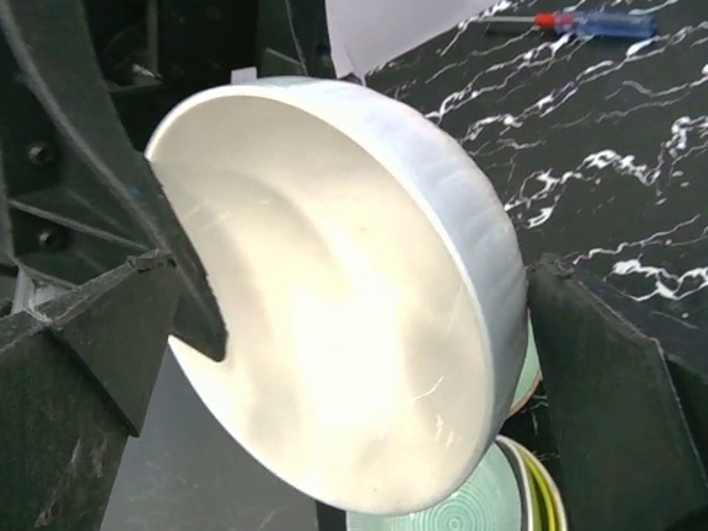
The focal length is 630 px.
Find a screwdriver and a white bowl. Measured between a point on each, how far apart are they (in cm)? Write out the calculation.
Screwdriver: pixel (599, 23), depth ≈ 62.8 cm
White bowl: pixel (340, 209), depth ≈ 18.2 cm
Gap across the image ≈ 28.8 cm
Depth gap = 62.8 - 18.2 = 44.6 cm
Total distance = sqrt(gap across the image^2 + depth gap^2) = sqrt(28.8^2 + 44.6^2) = 53.1 cm
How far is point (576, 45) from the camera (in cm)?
64.0
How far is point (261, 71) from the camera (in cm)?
24.0
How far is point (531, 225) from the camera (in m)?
0.57
